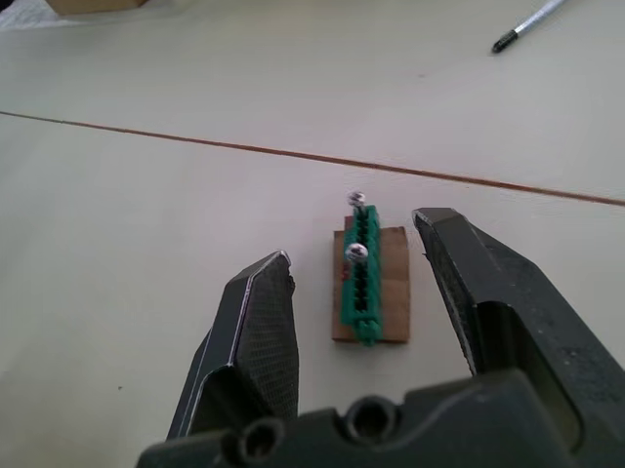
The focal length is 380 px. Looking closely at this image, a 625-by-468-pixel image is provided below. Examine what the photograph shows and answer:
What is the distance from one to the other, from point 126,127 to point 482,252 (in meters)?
0.227

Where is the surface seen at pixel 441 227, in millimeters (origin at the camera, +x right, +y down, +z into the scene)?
(29, -1, 89)

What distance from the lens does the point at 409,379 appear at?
10.7 cm

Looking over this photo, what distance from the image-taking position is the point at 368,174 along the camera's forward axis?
16.0 centimetres

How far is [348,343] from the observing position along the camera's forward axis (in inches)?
4.66

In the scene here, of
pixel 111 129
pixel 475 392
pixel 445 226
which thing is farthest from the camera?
pixel 111 129

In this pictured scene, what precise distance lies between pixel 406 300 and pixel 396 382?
0.082 feet

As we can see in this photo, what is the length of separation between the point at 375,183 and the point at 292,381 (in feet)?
0.289

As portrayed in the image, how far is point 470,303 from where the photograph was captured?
2.52 inches

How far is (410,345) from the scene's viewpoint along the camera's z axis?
0.114 meters

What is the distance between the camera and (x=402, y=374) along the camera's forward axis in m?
0.109

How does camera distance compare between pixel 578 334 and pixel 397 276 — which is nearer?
pixel 578 334

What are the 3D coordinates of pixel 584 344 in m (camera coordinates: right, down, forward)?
(0.042, 0.017, 0.059)

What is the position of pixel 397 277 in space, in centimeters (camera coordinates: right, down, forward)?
(2.7, 1.5, 12.4)

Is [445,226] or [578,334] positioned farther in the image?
[445,226]

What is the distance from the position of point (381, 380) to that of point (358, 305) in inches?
0.88

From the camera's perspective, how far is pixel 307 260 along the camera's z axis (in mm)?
139

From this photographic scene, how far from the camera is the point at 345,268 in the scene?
0.121 meters

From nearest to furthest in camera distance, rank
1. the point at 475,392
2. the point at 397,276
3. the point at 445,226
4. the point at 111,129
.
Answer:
1. the point at 475,392
2. the point at 445,226
3. the point at 397,276
4. the point at 111,129

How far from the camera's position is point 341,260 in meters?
0.135

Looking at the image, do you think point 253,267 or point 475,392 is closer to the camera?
point 475,392

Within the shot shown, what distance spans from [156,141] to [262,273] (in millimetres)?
157
